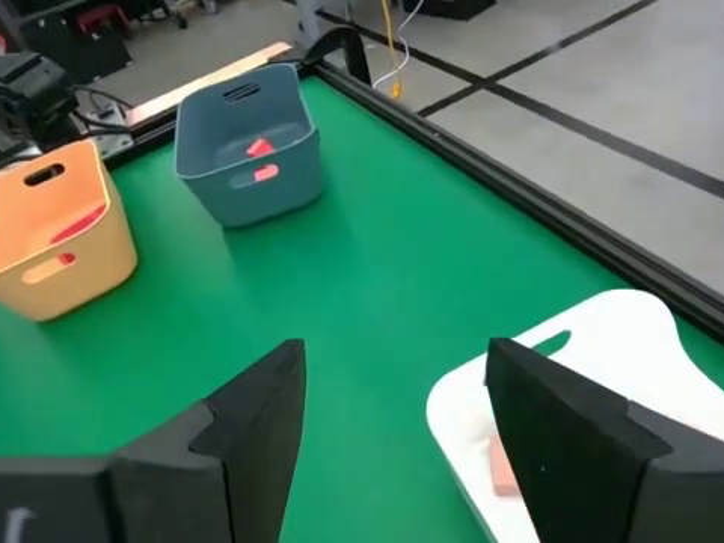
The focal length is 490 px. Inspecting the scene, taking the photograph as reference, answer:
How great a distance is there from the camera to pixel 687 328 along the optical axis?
32.7cm

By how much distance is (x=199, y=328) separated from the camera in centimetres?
42.1

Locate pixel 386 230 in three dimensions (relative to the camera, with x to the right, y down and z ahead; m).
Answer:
(0.023, -0.039, 0.458)

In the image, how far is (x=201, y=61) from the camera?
3016 mm

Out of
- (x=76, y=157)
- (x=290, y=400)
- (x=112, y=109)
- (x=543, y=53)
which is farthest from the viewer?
(x=543, y=53)

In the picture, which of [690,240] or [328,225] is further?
[690,240]

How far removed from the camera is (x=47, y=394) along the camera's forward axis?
40.4cm

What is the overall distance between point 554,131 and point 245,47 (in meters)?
2.07

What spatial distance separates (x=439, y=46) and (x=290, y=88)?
2.25m

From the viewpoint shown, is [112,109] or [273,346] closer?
[273,346]

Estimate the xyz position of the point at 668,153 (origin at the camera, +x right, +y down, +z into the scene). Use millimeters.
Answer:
(1032, -399, 1658)

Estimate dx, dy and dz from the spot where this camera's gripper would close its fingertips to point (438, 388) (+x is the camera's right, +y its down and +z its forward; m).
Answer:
(0.030, 0.039, 0.133)

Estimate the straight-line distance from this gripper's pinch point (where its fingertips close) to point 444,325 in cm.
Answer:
26.8

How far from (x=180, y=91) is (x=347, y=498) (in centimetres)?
73.0

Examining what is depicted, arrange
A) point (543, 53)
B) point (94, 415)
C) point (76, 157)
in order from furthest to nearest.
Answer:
point (543, 53)
point (76, 157)
point (94, 415)

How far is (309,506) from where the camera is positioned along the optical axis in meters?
0.30

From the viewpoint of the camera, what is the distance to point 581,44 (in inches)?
89.55

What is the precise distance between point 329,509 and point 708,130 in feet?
6.41

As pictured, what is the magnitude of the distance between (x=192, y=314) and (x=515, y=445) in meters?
0.39

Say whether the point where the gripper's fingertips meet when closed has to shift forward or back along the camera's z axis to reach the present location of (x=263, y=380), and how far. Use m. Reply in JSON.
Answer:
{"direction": "back", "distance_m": 0.029}

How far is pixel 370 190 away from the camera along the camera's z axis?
0.50 metres

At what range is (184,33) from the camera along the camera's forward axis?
136.31 inches

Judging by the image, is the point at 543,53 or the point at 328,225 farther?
the point at 543,53

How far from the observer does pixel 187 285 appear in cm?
46.3

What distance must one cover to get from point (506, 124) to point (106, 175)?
5.727 feet

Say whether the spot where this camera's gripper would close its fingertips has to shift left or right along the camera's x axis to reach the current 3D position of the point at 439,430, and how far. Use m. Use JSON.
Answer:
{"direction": "right", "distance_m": 0.029}

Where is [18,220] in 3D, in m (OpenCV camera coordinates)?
(-0.394, -0.058, 0.541)
